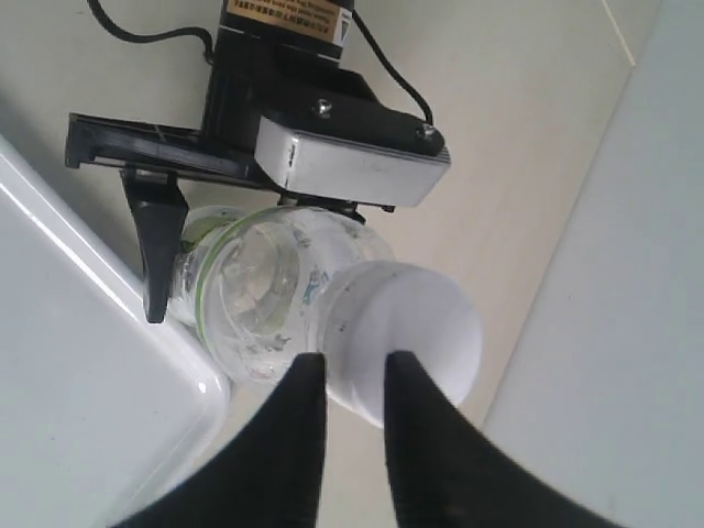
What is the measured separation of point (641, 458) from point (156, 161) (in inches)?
14.96

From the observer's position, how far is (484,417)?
503mm

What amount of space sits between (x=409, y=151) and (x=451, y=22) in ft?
1.08

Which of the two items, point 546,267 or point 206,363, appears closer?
point 206,363

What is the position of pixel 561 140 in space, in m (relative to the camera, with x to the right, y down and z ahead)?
(0.225, -0.109, 0.582)

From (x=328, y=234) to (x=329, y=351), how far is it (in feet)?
0.20

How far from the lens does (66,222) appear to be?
0.28 m

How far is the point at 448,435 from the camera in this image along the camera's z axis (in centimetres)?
8.3

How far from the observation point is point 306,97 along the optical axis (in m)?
0.18

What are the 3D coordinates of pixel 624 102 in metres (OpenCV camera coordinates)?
(0.322, -0.164, 0.643)

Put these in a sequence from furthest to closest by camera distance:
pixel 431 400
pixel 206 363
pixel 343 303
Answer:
pixel 206 363, pixel 343 303, pixel 431 400

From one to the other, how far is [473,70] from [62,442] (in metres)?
0.42

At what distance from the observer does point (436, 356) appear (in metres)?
0.13

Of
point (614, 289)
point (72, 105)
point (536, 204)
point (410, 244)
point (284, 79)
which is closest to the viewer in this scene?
point (284, 79)

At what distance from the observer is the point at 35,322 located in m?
0.28

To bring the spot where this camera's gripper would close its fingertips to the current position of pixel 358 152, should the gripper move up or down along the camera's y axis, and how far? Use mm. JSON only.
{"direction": "up", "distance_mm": 64}

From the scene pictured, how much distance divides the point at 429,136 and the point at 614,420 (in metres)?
0.33

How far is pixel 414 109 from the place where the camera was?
1.461 ft

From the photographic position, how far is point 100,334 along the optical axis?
0.29 metres

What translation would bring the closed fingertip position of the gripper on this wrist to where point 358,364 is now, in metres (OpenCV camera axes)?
(0.000, -0.007, 0.000)

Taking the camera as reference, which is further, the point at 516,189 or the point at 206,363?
the point at 516,189

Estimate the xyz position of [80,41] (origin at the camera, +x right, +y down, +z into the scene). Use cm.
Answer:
(-14.4, -10.7, 29.3)

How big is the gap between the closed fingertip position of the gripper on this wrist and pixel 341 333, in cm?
1.4

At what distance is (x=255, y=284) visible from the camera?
0.636ft

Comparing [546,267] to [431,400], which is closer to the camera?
[431,400]

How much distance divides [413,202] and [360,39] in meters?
0.24

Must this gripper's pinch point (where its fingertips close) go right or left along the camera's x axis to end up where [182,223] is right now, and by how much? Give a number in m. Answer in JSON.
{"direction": "left", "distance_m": 0.075}
